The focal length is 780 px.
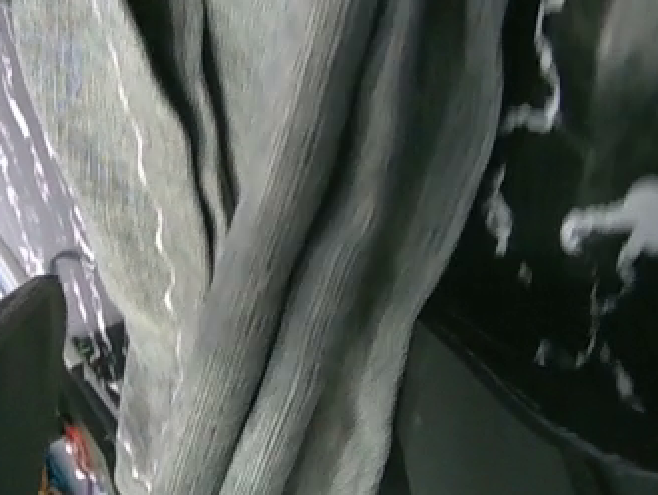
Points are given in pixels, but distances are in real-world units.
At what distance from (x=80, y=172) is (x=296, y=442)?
10.4cm

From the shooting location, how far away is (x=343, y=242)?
0.377 feet

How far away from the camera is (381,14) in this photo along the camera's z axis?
97 mm

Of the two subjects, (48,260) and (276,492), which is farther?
(48,260)

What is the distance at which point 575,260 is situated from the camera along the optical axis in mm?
115

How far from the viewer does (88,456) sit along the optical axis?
0.560 metres

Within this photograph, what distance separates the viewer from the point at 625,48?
95mm

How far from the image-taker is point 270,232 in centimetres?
11.3

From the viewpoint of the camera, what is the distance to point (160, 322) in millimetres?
226

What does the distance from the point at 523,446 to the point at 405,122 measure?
0.045 meters

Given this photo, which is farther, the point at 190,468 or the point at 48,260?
the point at 48,260

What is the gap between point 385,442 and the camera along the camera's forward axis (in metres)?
0.151

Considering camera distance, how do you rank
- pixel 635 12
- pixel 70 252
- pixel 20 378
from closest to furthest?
pixel 635 12 → pixel 20 378 → pixel 70 252

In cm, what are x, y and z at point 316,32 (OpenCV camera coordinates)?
(-0.2, -2.7, 9.7)

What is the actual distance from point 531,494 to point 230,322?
0.194ft

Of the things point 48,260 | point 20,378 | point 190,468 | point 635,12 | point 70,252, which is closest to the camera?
point 635,12

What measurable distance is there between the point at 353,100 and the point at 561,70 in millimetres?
26

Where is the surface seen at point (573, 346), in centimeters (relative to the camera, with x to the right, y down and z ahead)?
(3.6, 1.4, 12.2)

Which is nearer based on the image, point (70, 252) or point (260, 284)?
point (260, 284)

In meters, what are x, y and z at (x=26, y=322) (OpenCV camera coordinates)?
(-0.046, 0.012, 0.115)

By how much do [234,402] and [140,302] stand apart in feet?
0.334

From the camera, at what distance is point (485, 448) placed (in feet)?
0.297
